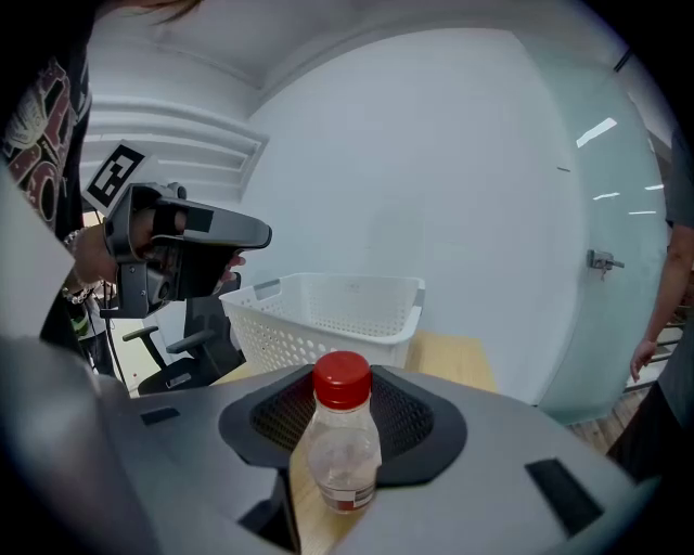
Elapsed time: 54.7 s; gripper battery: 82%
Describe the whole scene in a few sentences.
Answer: A gripper in the foreground holds a small clear bottle with a red cap in front of a white plastic basket on a wooden surface. On the left, a person holds another gripper device with a black-and-white marker on it, near a black office chair. Behind are a plain white wall and a frosted glass door, with another person partly visible on the right.
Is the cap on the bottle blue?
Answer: No, the cap on the bottle is red.
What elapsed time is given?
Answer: 54.7 s
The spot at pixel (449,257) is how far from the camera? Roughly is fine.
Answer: 69 cm.
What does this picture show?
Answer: A wide-angle view from a gripper holding a red-capped bottle near a white basket, with people standing at either side of the room.
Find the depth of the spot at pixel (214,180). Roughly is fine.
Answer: 110 cm.
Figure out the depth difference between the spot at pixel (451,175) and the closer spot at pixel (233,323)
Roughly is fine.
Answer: 30 cm.
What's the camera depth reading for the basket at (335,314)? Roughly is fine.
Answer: 46 cm.
